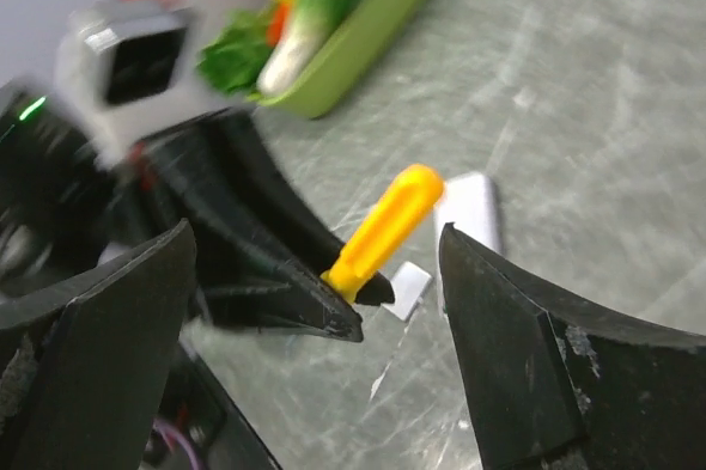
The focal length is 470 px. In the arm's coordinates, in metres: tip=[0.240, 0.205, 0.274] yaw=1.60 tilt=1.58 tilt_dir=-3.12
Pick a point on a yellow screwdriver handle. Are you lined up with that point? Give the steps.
Yellow screwdriver handle: at (414, 191)
Going straight down, the gripper lands at: (594, 412)
Error right in the image ≈ 0.023 m, after correcting for the viewing angle (in raw pixels, the point is left of the landing spot)
Error up in the image ≈ 0.022 m
Image right, in the arm's axes = (cos(yaw), sin(yaw)) = (cos(1.60), sin(1.60)) = (-0.029, 1.000)
Image up, in the arm's axes = (-sin(yaw), cos(yaw)) = (-1.000, -0.029)
Move = error right * image right + error up * image up = 0.023 * (-0.029, 1.000) + 0.022 * (-1.000, -0.029) = (-0.023, 0.022) m
Target = tip + move = (0.240, 0.205) + (-0.023, 0.022) = (0.217, 0.227) m
Distance to move = sqrt((-0.023)^2 + 0.022^2) = 0.032 m
Lined up (within 0.02 m)? 0.032 >= 0.02, so no
